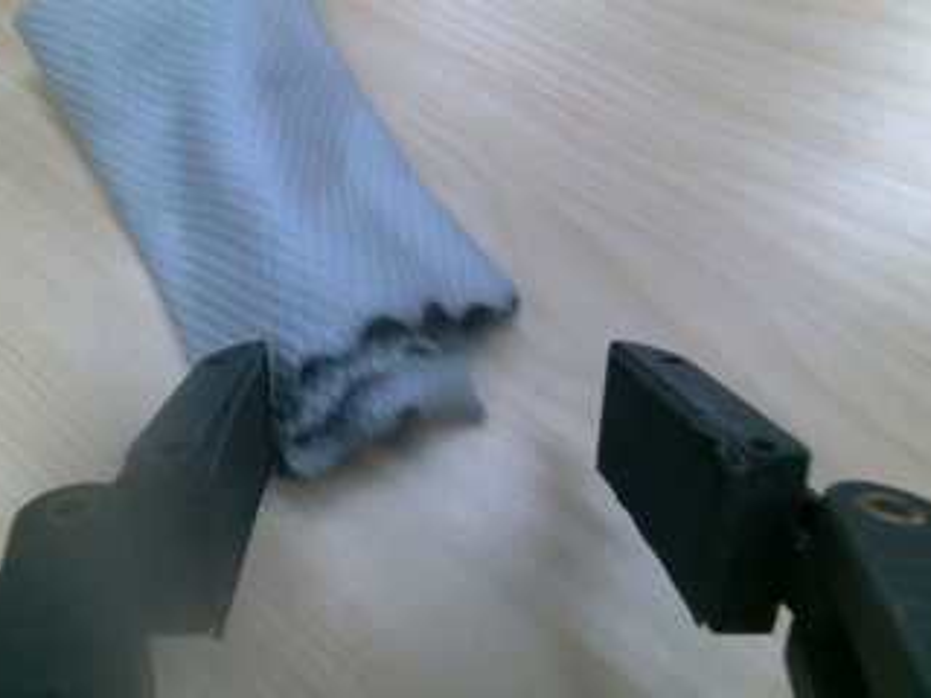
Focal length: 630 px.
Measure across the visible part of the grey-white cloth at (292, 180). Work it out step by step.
True size ~ 6.5 cm
Endpoints: (155, 278), (376, 121)
Apparent size = sqrt((376 - 155)**2 + (278 - 121)**2) = 271 px
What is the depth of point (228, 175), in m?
0.137
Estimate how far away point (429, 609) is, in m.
0.109
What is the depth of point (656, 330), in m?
0.133
